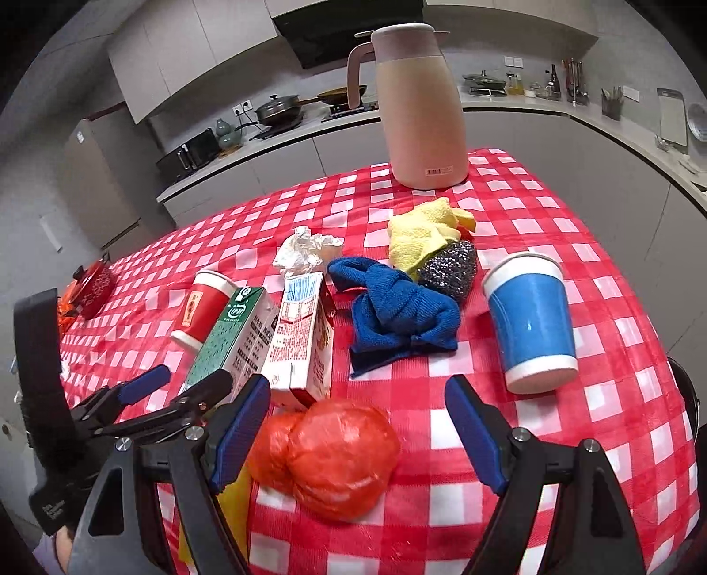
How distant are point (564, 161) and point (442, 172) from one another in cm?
171.0

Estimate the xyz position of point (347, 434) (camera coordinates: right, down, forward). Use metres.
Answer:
(-0.004, 0.068, 0.132)

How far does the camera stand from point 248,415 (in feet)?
0.30

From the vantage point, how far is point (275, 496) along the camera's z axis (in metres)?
0.16

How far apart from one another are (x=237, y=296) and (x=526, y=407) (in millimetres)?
255

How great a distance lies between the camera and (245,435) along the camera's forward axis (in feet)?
0.29

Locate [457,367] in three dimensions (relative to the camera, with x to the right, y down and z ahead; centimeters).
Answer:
(7.7, 4.7, 19.2)

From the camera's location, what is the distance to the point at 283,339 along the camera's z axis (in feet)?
0.63

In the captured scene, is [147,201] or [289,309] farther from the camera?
[147,201]

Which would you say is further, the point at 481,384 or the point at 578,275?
the point at 578,275

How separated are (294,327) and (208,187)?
187.2cm

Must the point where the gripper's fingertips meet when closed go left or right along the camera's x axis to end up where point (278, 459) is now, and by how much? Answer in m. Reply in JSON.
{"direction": "left", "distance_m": 0.047}

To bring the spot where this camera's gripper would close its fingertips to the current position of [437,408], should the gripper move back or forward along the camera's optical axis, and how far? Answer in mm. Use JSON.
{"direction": "forward", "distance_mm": 47}

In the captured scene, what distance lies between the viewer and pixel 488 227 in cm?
28.7

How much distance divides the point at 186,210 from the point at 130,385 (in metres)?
2.06

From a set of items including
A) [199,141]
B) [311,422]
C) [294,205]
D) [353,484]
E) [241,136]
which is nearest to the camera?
[353,484]

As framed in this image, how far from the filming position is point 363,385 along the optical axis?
0.670 feet

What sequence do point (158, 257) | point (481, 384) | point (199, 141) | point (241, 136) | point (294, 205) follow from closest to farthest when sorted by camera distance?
point (481, 384) < point (294, 205) < point (158, 257) < point (199, 141) < point (241, 136)

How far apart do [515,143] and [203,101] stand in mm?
2301

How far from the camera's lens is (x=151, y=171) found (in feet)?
5.21

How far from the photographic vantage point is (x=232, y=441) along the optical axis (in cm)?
7.7

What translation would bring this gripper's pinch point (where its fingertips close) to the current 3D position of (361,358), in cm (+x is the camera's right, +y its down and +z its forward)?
(0.4, 0.7, 8.8)

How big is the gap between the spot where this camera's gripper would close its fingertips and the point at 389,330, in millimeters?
80

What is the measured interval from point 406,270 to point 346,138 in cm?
143.3

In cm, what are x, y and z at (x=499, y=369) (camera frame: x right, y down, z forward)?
(10.8, 4.9, 18.0)

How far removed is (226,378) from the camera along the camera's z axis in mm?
162

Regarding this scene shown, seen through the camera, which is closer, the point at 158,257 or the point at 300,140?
the point at 158,257
